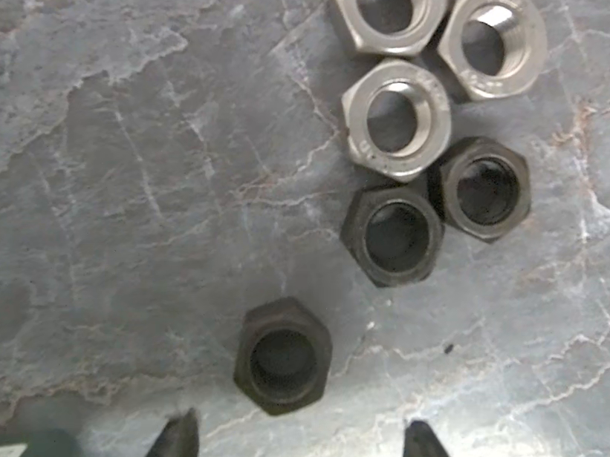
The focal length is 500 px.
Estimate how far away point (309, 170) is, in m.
0.122
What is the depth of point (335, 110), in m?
0.122
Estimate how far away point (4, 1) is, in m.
0.116
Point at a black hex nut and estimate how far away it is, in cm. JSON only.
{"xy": [478, 180], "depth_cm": 12.0}
